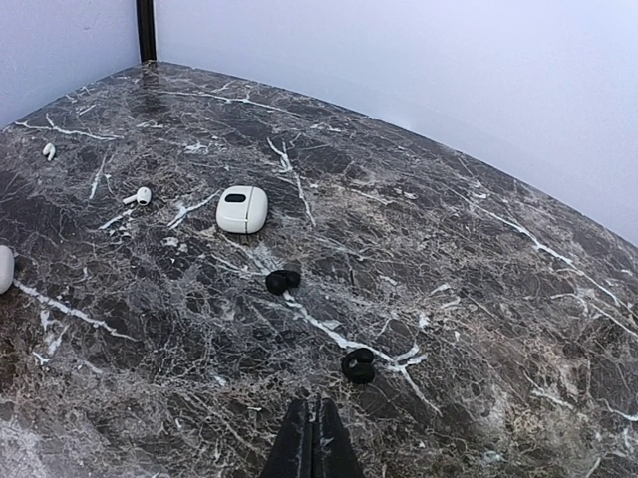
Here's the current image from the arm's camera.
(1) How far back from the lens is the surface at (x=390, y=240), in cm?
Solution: 31.8 centimetres
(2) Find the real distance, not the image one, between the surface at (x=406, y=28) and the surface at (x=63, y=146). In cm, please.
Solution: 52.6 centimetres
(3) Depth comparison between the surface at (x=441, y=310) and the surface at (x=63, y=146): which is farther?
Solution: the surface at (x=63, y=146)
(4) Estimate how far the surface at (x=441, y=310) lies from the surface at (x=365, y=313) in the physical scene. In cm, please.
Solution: 6.7 centimetres
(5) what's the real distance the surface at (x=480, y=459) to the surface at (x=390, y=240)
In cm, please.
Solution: 20.8 centimetres
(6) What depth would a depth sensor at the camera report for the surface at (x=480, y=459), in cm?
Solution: 17.8 centimetres
